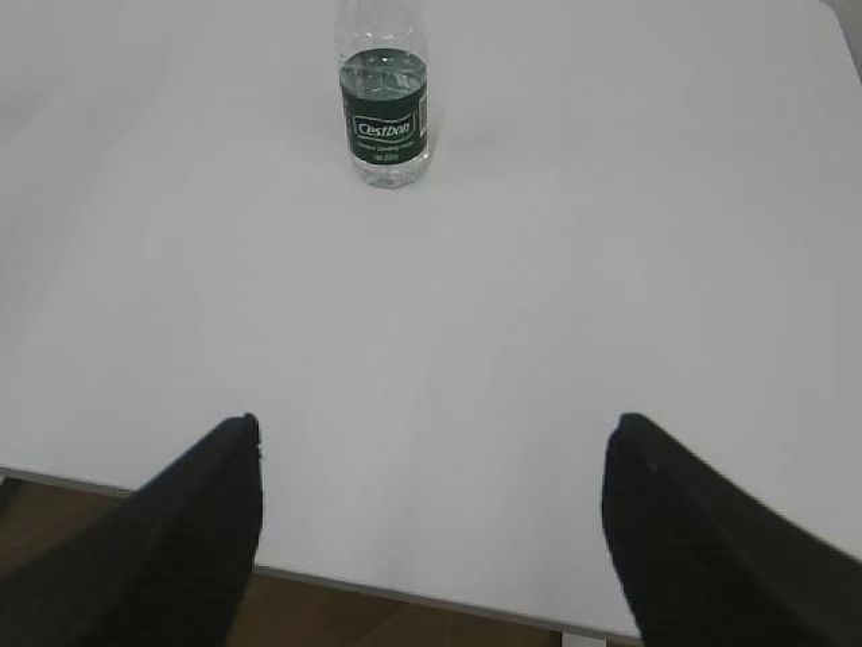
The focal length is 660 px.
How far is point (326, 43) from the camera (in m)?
0.596
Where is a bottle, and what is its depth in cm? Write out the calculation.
Pixel: (383, 103)
Endpoints: (341, 95), (427, 90)
Size in the image = √((427 − 341)² + (95 − 90)²) = 86 px
Actual size ≈ 5.7 cm
Depth = focal length × actual size / size in the image = 660 × 5.7 / 86 = 43.7 cm
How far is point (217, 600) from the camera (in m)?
0.099
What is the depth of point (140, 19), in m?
0.621
